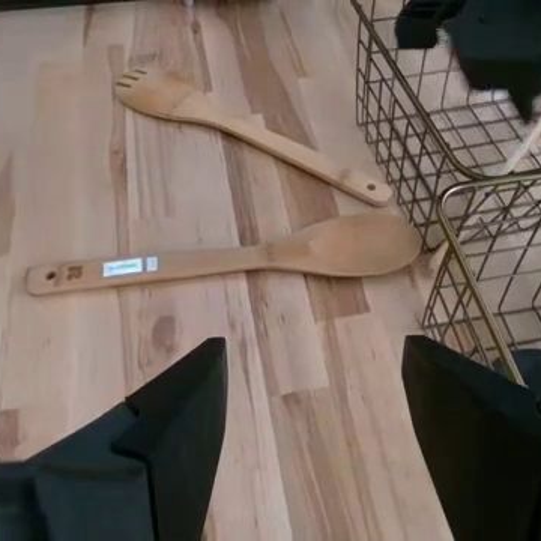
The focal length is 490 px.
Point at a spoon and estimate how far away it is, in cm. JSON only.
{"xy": [362, 245], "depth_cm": 39.7}
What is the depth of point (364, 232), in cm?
40.5
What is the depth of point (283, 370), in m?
0.34
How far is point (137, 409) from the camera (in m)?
0.07
